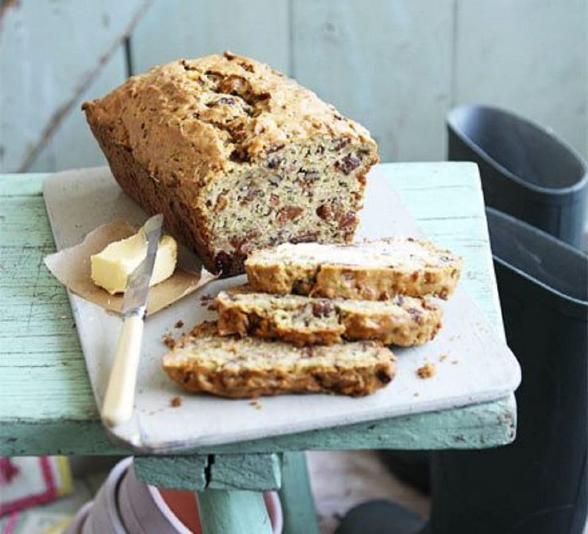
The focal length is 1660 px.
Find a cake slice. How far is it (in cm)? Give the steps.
Location: (274, 366)
Endpoints: (163, 361), (393, 370)
Span in pixels = √((393 − 163)² + (370 − 361)²) = 230 px
Actual span ≈ 11.5 cm
Depth = focal length × actual span ÷ span in pixels = 1660 × 11.5 ÷ 230 = 83.0 cm
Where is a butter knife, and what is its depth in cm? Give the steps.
Location: (131, 333)
Endpoints: (112, 425), (156, 215)
Span in pixels = √((156 − 112)² + (425 − 215)²) = 215 px
Actual span ≈ 11.0 cm
Depth = focal length × actual span ÷ span in pixels = 1660 × 11.0 ÷ 215 = 84.9 cm
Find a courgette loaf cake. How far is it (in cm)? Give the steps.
Location: (233, 155)
Endpoints: (82, 106), (362, 196)
Span in pixels = √((362 − 82)² + (196 − 106)²) = 294 px
Actual span ≈ 17.0 cm
Depth = focal length × actual span ÷ span in pixels = 1660 × 17.0 ÷ 294 = 96.0 cm
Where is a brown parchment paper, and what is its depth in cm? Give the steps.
Location: (86, 288)
Endpoints: (46, 256), (216, 277)
Span in pixels = √((216 − 46)² + (277 − 256)²) = 171 px
Actual span ≈ 9.8 cm
Depth = focal length × actual span ÷ span in pixels = 1660 × 9.8 ÷ 171 = 95.1 cm
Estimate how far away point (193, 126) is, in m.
0.965
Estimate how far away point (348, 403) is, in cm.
83.0
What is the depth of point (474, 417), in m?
0.840
